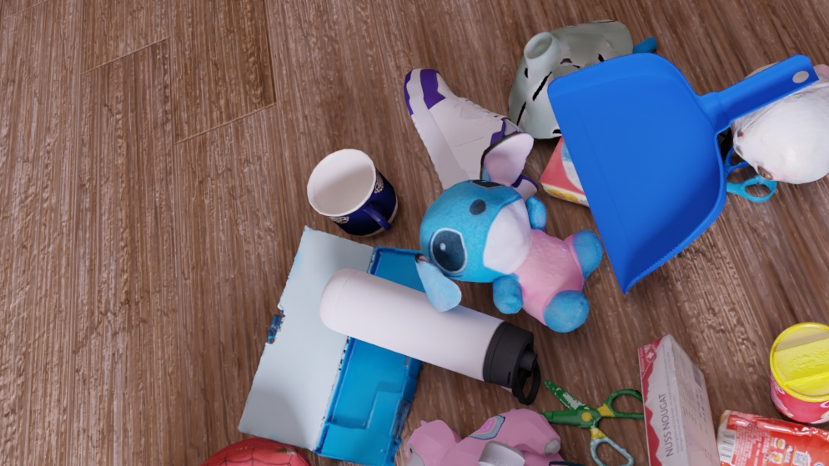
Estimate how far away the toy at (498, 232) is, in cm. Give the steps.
Edges: (513, 132), (513, 314)
Actual span across the line of sight ≈ 18.9 cm
Apparent span = 314 − 132 = 182 px
Focal length ≈ 770 px
Depth = focal length × actual span ÷ apparent span = 770 × 18.9 ÷ 182 = 80.0 cm
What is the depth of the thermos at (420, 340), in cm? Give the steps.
Edges: (322, 291), (540, 373)
Actual span across the line of sight ≈ 24.3 cm
Apparent span = √((540 − 322)² + (373 − 291)²) = 233 px
Depth = focal length × actual span ÷ apparent span = 770 × 24.3 ÷ 233 = 80.3 cm
